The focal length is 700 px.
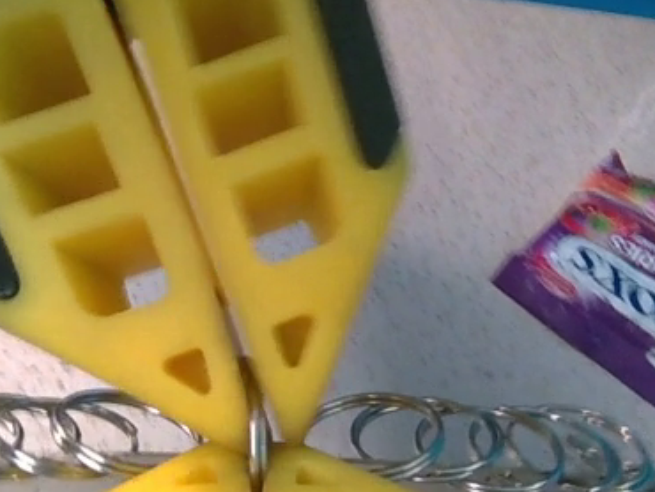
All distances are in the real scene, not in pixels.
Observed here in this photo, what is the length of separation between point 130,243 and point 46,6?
0.03m

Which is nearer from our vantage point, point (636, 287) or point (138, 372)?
point (138, 372)

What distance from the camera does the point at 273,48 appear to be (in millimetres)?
75

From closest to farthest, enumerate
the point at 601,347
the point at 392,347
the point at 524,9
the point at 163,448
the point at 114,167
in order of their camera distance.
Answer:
the point at 114,167
the point at 163,448
the point at 392,347
the point at 601,347
the point at 524,9

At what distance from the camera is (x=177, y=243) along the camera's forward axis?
7.7 cm

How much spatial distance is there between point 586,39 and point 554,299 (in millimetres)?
330

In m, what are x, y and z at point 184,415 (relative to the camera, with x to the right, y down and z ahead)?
(-0.017, 0.020, 0.082)

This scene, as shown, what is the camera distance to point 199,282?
79 millimetres

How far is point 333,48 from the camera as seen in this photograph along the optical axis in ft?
0.25

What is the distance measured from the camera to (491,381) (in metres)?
0.40

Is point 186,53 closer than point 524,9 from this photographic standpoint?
Yes

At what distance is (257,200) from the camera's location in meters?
0.08

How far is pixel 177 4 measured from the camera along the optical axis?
73mm

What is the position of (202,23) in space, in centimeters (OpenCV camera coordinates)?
(-1.5, -2.6, 7.9)

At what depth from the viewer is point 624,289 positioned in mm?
428

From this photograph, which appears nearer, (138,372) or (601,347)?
(138,372)

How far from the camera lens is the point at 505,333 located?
16.49 inches

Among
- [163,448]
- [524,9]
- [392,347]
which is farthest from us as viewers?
[524,9]

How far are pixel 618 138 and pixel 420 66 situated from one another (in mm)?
164

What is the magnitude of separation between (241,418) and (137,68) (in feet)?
0.14

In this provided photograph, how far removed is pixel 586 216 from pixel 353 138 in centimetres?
41.2

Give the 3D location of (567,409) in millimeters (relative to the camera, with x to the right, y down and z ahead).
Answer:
(124, 85, 380)
